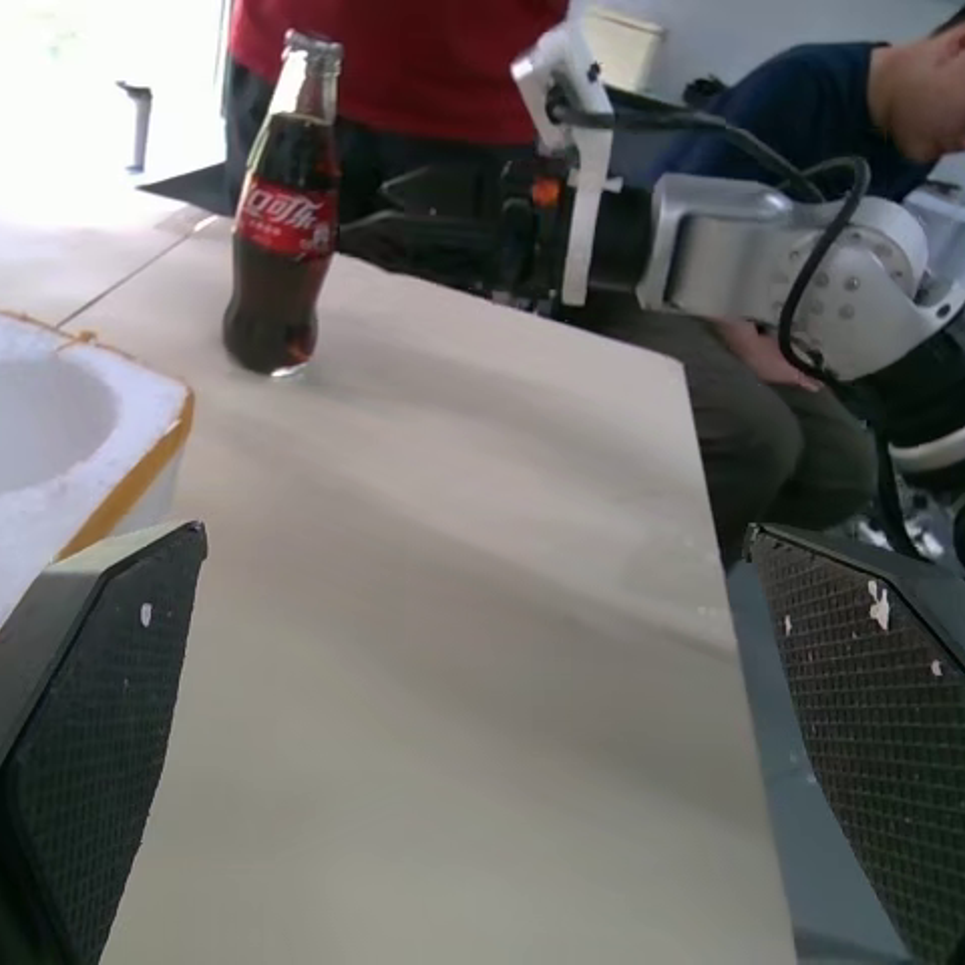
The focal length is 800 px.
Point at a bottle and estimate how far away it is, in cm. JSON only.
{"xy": [286, 222], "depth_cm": 43.1}
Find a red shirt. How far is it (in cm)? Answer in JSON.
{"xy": [429, 61], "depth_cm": 82.4}
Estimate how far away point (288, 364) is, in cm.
48.1
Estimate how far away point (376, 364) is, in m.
0.523
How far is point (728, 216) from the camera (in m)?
0.344
